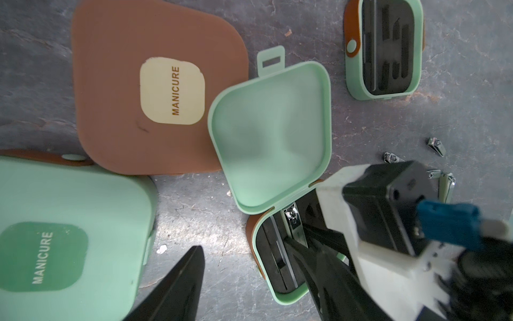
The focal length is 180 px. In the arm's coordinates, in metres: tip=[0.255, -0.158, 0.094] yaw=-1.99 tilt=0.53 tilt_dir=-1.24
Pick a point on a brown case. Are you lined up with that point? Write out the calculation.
Brown case: at (124, 97)
Going straight down, the gripper lands at: (224, 202)
Gap right in the picture ~ -0.066 m
Gap up in the picture ~ 0.082 m
Picture right, in the arm's axes = (cos(yaw), sin(yaw)) = (cos(-1.99), sin(-1.99)) = (-0.407, -0.913)
Picture up, in the arm's axes = (-sin(yaw), cos(yaw)) = (0.913, -0.407)
Move = gap right * picture right + gap up * picture up = -0.066 * (-0.407, -0.913) + 0.082 * (0.913, -0.407) = (0.102, 0.027) m
Target = tip + move = (0.255, -0.158) + (0.102, 0.027) = (0.357, -0.131) m
Length of the move = sqrt(0.102**2 + 0.027**2) = 0.106 m
Lined up (within 0.02 m)? 0.106 >= 0.02, so no
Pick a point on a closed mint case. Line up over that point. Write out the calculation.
Closed mint case: at (69, 222)
Going straight down, the gripper lands at: (224, 202)
Gap right in the picture ~ -0.100 m
Gap up in the picture ~ 0.011 m, after correcting for the viewing angle (in raw pixels, the point is below the landing spot)
Picture right, in the arm's axes = (cos(yaw), sin(yaw)) = (cos(-1.99), sin(-1.99)) = (-0.407, -0.913)
Picture up, in the arm's axes = (-sin(yaw), cos(yaw)) = (0.913, -0.407)
Move = gap right * picture right + gap up * picture up = -0.100 * (-0.407, -0.913) + 0.011 * (0.913, -0.407) = (0.051, 0.087) m
Target = tip + move = (0.255, -0.158) + (0.051, 0.087) = (0.306, -0.071) m
Length of the move = sqrt(0.051**2 + 0.087**2) = 0.101 m
Lined up before the move (within 0.02 m)? 0.101 >= 0.02, so no
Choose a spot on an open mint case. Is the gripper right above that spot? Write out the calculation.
Open mint case: at (272, 133)
Going straight down, the gripper lands at: (224, 202)
Gap right in the picture ~ 0.040 m
Gap up in the picture ~ 0.060 m
Picture right, in the arm's axes = (cos(yaw), sin(yaw)) = (cos(-1.99), sin(-1.99)) = (-0.407, -0.913)
Picture up, in the arm's axes = (-sin(yaw), cos(yaw)) = (0.913, -0.407)
Move = gap right * picture right + gap up * picture up = 0.040 * (-0.407, -0.913) + 0.060 * (0.913, -0.407) = (0.039, -0.061) m
Target = tip + move = (0.255, -0.158) + (0.039, -0.061) = (0.294, -0.219) m
Length of the move = sqrt(0.039**2 + (-0.061)**2) = 0.072 m
Lined up (within 0.02 m)? 0.072 >= 0.02, so no
